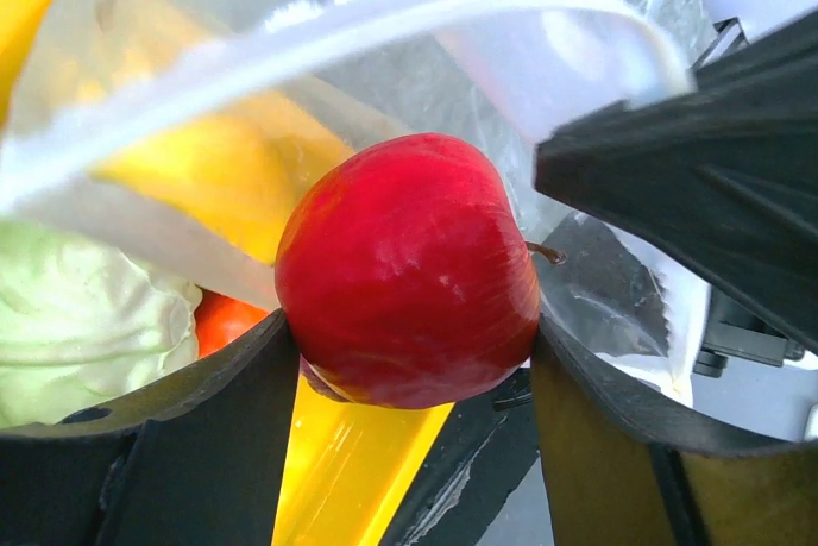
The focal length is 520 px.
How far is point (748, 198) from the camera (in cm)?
8.9
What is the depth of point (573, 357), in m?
0.106
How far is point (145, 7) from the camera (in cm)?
18.9
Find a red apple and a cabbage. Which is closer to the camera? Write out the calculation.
Red apple: pixel (402, 249), depth ≈ 11.4 cm
Cabbage: pixel (46, 296), depth ≈ 15.4 cm
Compare the depths: 11.4 < 15.4
Answer: red apple
